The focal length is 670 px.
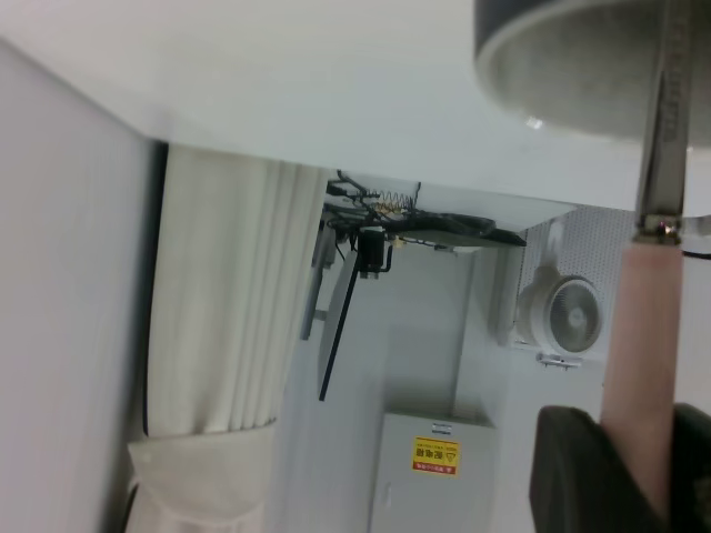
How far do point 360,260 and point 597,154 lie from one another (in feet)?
6.03

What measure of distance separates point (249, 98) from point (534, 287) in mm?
2368

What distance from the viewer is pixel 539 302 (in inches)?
102.99

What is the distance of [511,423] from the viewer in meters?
3.32

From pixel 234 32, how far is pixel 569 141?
247 millimetres

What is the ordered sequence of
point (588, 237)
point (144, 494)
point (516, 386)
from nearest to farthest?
1. point (144, 494)
2. point (588, 237)
3. point (516, 386)

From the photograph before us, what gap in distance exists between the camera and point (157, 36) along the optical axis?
380 millimetres

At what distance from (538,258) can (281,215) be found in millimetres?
2234

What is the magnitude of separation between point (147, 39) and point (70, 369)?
327 mm

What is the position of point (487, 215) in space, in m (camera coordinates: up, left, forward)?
(0.126, -0.308, 1.514)

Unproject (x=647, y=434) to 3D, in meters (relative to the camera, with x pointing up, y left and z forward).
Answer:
(-0.027, -0.049, 0.111)

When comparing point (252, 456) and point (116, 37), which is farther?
point (252, 456)

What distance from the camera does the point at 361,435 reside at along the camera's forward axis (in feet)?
11.00

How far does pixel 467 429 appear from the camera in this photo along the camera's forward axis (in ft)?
10.90

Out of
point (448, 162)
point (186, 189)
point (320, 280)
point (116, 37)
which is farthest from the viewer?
point (320, 280)

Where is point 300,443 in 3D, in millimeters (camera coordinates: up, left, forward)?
(-853, 244, 3365)

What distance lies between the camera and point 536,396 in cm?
330.6

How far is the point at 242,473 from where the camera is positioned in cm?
80.9

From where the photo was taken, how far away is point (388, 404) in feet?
10.97

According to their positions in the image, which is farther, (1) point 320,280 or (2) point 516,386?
(2) point 516,386

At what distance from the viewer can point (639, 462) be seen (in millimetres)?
112

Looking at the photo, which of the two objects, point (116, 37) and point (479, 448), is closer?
point (116, 37)

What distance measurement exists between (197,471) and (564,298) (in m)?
2.03
